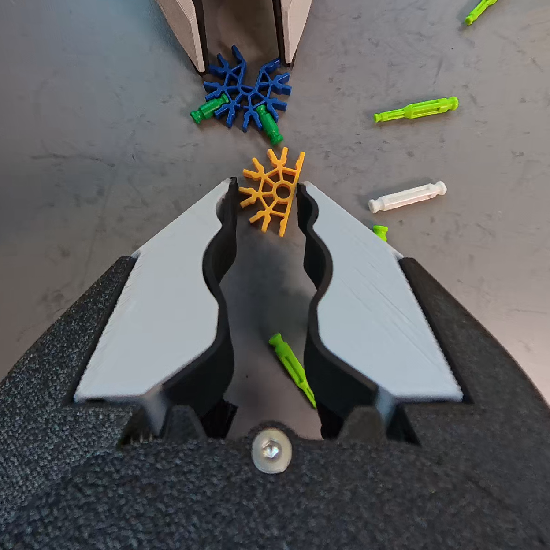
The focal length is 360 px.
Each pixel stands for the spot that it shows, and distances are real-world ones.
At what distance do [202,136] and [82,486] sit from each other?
13.2 cm

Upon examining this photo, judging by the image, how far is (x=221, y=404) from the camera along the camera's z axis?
0.156 metres

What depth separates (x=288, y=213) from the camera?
5.59 inches

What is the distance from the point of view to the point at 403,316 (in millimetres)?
81

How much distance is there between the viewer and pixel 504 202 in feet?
0.511

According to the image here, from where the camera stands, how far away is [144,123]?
148 millimetres

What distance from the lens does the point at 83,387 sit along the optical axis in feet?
0.222

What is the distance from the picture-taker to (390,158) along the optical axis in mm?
153

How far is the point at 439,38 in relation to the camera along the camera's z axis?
5.91 inches

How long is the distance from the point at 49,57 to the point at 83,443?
16.5cm

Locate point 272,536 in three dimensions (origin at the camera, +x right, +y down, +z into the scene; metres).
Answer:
(0.000, 0.031, 0.049)

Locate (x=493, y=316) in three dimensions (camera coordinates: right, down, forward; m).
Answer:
(0.094, 0.015, 0.159)

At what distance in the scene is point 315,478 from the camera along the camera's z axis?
0.054 m

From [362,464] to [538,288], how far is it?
0.147 meters

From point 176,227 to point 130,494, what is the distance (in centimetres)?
7.1

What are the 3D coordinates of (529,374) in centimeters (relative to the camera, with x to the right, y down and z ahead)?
(10.8, 4.0, 16.1)
